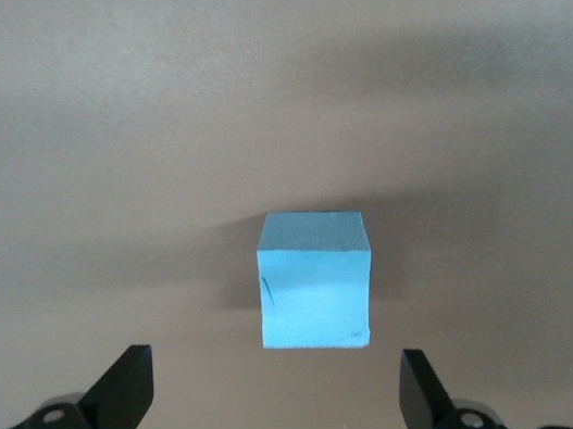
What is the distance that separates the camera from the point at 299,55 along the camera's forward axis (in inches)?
9.24

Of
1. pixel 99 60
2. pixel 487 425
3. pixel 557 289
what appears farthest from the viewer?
pixel 557 289

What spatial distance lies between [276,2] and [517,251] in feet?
0.691

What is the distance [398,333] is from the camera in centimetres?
28.9

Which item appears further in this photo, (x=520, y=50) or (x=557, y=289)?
(x=557, y=289)

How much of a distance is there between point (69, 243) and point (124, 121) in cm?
9.2

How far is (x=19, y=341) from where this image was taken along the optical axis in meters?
0.307

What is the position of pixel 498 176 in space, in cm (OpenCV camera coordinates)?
(12.9, -2.3, 25.0)

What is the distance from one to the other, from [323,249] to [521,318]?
16.8 centimetres

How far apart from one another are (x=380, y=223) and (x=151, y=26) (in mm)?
175

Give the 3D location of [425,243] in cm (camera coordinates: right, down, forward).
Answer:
(8.9, 1.9, 26.7)

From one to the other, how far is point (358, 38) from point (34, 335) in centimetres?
29.4

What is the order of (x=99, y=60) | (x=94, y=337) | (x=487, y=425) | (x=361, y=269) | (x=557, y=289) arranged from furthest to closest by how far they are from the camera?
(x=94, y=337)
(x=557, y=289)
(x=99, y=60)
(x=361, y=269)
(x=487, y=425)

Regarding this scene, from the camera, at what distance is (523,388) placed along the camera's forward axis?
11.77 inches

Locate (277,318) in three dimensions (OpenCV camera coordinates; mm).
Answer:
(-4, 54, 220)

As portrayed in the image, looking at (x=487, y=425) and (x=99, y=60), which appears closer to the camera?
(x=487, y=425)

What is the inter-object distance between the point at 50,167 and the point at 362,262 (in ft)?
0.649

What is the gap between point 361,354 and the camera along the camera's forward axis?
0.296 metres

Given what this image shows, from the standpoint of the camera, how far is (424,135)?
24.5cm

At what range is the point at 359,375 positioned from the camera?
0.990ft

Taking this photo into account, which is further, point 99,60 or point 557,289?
point 557,289

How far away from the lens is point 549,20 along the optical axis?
221mm

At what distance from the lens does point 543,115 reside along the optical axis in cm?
23.7
